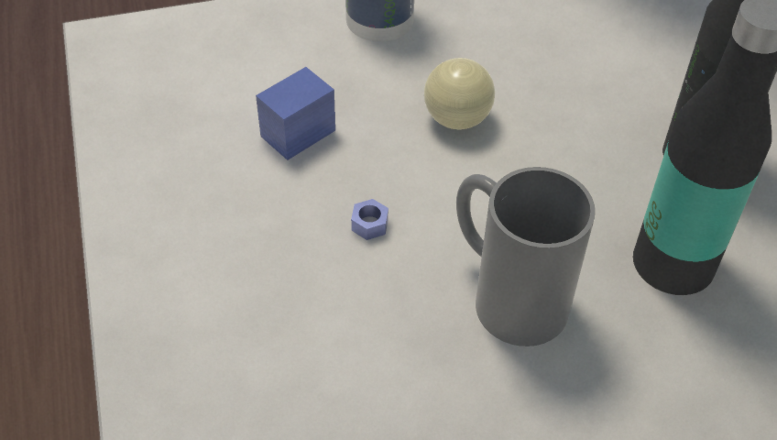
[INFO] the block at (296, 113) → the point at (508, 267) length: 22.9 cm.
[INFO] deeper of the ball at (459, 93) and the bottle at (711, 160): The ball.
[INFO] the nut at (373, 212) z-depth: 77.5 cm.
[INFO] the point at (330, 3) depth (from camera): 94.0 cm.
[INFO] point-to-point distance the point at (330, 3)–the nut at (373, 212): 25.6 cm.
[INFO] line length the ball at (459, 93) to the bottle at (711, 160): 22.7 cm.
